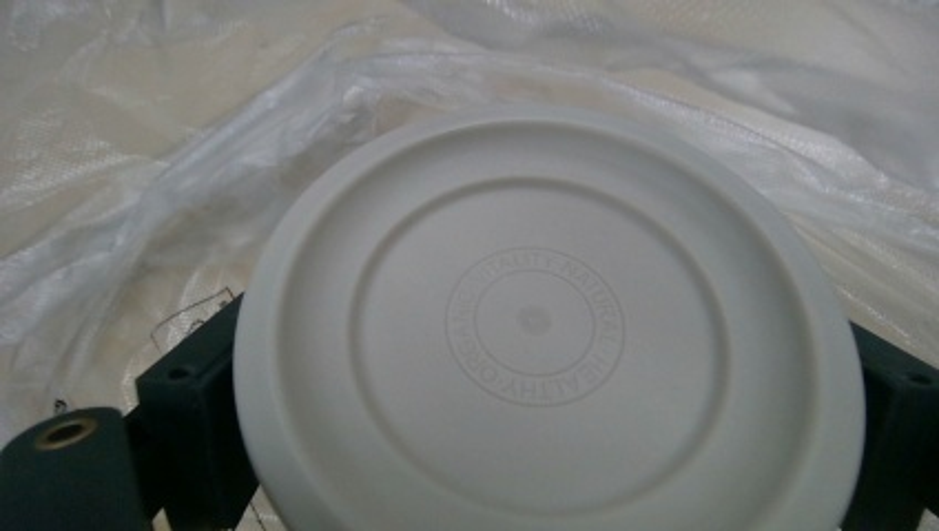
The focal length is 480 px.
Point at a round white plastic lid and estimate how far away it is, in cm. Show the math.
Location: (545, 348)
Edges: (240, 318), (844, 318)
Size in pixels = 844 − 240 = 604 px
Physical size ≈ 8.4 cm
Depth = focal length × physical size / size in pixels = 480 × 8.4 / 604 = 6.7 cm
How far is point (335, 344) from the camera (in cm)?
6.8
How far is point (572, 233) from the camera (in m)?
0.078
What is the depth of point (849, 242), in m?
0.154
